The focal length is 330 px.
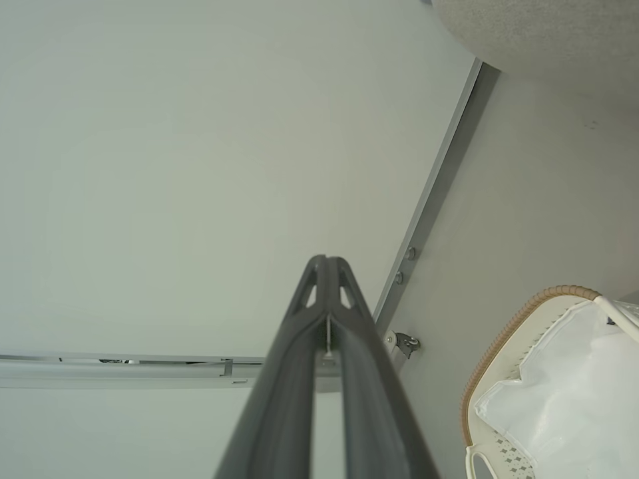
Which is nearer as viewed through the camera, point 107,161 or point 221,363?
point 107,161

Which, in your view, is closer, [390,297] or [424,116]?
[424,116]

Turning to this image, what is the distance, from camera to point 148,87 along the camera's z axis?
0.63 meters

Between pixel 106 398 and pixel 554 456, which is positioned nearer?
pixel 554 456

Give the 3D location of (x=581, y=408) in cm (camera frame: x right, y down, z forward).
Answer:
(35.2, 22.5, 40.6)

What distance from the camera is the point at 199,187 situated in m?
0.74

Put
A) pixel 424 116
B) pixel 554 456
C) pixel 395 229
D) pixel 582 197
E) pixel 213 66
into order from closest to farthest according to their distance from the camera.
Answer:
pixel 554 456
pixel 582 197
pixel 213 66
pixel 424 116
pixel 395 229

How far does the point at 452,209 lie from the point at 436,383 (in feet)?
1.47

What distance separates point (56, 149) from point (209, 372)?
676 millimetres

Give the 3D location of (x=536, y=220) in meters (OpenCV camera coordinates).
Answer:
(0.400, -0.035, 0.598)

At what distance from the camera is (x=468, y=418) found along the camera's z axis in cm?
47.7

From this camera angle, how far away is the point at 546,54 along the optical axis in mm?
304

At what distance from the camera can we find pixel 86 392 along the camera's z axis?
787 mm

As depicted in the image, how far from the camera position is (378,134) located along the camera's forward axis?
737 millimetres

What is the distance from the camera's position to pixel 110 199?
717 mm

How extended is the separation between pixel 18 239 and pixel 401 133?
2.964ft

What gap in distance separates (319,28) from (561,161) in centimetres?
49.5

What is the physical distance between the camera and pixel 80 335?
35.41 inches

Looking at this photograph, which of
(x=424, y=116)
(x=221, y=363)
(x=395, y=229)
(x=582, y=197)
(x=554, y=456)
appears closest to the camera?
(x=554, y=456)

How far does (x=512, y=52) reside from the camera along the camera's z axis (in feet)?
1.14

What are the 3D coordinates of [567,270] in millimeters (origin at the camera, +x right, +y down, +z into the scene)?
(409, 50, 524)

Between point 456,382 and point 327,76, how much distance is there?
0.73 m

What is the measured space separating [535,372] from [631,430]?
0.12m
